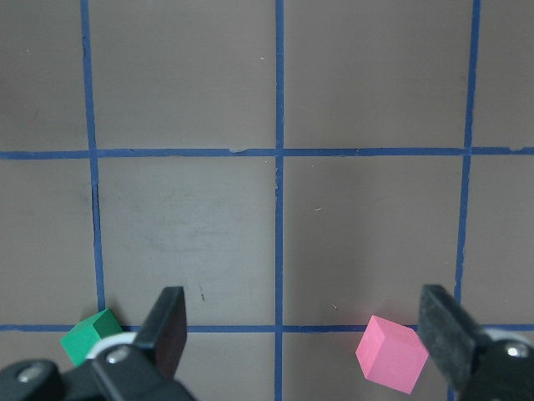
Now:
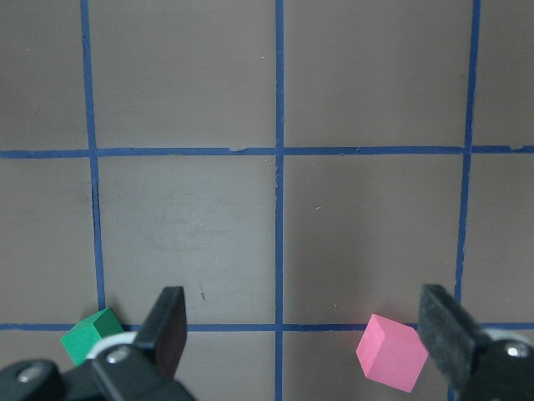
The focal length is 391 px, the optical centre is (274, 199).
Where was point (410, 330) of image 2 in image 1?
[410, 331]
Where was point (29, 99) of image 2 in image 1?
[29, 100]
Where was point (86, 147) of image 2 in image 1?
[86, 148]
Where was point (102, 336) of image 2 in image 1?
[101, 336]
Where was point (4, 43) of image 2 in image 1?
[4, 44]
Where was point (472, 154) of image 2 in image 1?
[472, 156]
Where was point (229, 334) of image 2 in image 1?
[228, 335]
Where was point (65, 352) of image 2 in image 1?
[65, 353]
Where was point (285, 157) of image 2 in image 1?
[285, 158]
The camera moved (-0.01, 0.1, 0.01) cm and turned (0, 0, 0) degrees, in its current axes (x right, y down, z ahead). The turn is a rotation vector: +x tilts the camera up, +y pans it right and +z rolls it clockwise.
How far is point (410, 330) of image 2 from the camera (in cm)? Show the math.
In image 1: (410, 331)
Lens distortion: small
Without the rotation = (410, 331) rotated by (0, 0, 0) degrees = (410, 331)
Parallax in y = 331 - 330 = 1 px, too small to triangulate
Depth by eye ~ 51.0 cm
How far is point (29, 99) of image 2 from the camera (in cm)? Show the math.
In image 1: (29, 100)
Lens distortion: small
Without the rotation = (29, 100) rotated by (0, 0, 0) degrees = (29, 100)
Parallax in y = 100 - 99 = 1 px, too small to triangulate
Depth by eye ~ 48.3 cm
